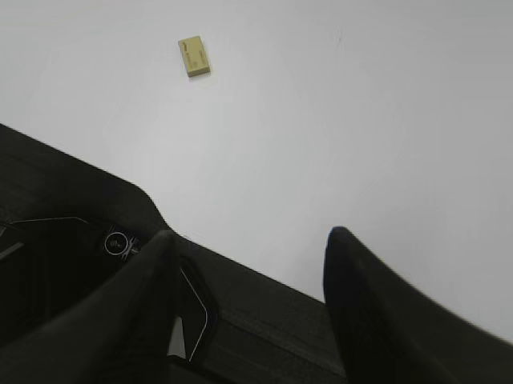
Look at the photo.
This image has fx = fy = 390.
Q: Looking at the picture, what's the actual width of the yellow block near column 193, row 56? Answer in a sentence.
A: Edge to edge, the yellow block near column 193, row 56 spans 2.0 cm.
Q: I'd like the distance from the camera to the yellow block near column 193, row 56. Answer in a sentence.
A: The depth of the yellow block near column 193, row 56 is 36.1 cm.
Q: Can u tell how long the yellow block near column 193, row 56 is
Answer in a sentence.
A: In the real world, the longest dimension of the yellow block near column 193, row 56 is about 3.4 cm.
